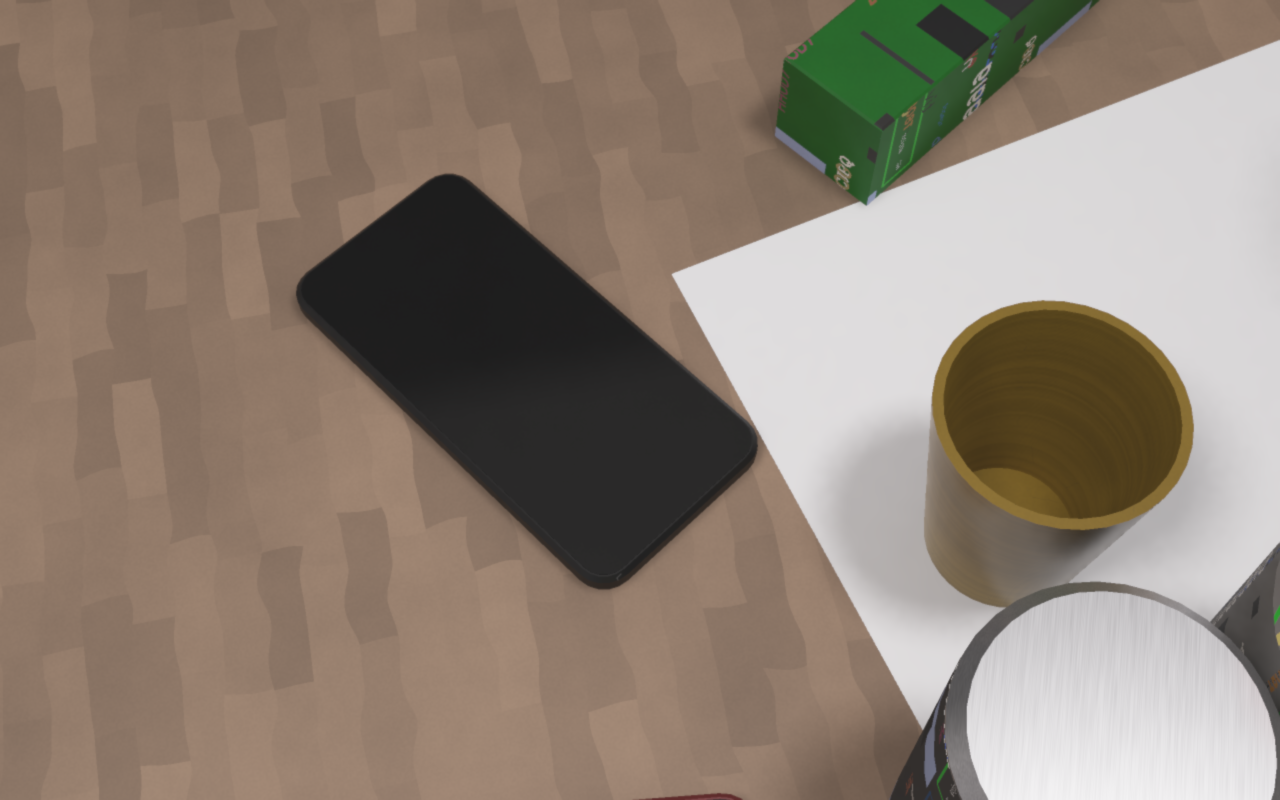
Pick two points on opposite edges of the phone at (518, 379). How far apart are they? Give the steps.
Physical size ≈ 7.2 cm
Edge pixels: (448, 453), (600, 295)
Size in the image = √((600 - 448)² + (453 - 295)²) = 219 px
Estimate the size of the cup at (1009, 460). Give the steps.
Physical size ≈ 8.7 cm
Edge pixels: (924, 536), (1149, 339)
Size in the image = √((1149 - 924)² + (536 - 339)²) = 299 px
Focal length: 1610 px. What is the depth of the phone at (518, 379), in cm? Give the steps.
Depth = focal length · physical size / size in the image = 1610 · 7.2 / 219 = 52.9 cm
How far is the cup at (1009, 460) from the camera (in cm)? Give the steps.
Depth = focal length · physical size / size in the image = 1610 · 8.7 / 299 = 46.8 cm
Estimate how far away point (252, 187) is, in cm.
55.0
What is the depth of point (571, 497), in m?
0.485
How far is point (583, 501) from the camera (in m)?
0.484
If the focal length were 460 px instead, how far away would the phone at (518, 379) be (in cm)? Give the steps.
Depth = focal length · physical size / size in the image = 460 · 7.2 / 219 = 15.1 cm
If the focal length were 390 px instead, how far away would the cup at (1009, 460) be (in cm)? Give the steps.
Depth = focal length · physical size / size in the image = 390 · 8.7 / 299 = 11.3 cm
